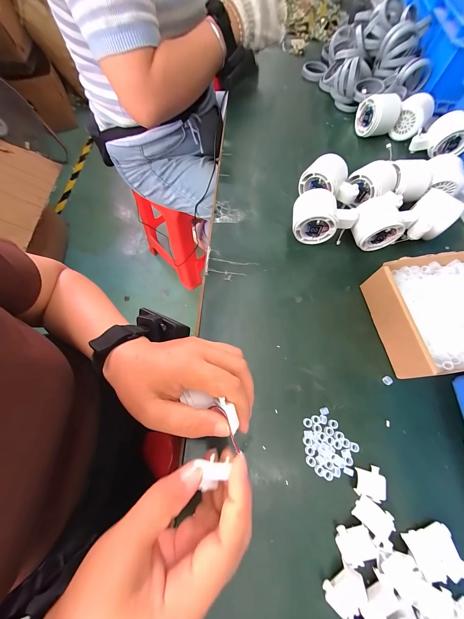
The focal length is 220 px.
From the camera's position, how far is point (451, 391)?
25.7cm

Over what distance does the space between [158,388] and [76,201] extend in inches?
62.63

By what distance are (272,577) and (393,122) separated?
0.68m

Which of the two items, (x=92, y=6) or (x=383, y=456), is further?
(x=92, y=6)

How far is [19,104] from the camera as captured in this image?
1.10 meters

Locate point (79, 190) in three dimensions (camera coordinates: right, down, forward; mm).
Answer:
(-924, -721, 1342)

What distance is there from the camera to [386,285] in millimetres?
267

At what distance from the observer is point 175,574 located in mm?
123

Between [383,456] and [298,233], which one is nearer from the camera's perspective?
[383,456]

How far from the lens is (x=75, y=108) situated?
1.50 m

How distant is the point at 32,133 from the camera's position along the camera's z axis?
1158mm

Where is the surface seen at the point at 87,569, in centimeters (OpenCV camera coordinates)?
(-8.9, 15.9, 13.5)

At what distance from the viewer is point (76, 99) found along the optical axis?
4.911ft

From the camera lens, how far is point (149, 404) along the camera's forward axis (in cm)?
17.0

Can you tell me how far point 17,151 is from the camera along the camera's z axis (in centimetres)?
81.4

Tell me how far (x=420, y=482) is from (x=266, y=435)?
0.16 m

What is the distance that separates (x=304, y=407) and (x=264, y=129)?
0.51 m

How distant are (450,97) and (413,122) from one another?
133mm

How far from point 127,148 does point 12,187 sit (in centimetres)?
53.5

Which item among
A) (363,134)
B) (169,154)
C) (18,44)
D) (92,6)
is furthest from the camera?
(18,44)

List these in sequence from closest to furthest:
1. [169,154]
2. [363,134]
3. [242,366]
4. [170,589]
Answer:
[170,589] < [242,366] < [363,134] < [169,154]

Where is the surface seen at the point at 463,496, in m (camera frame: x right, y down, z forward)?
(0.234, 0.188, 0.223)

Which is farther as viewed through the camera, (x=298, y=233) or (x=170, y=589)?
(x=298, y=233)
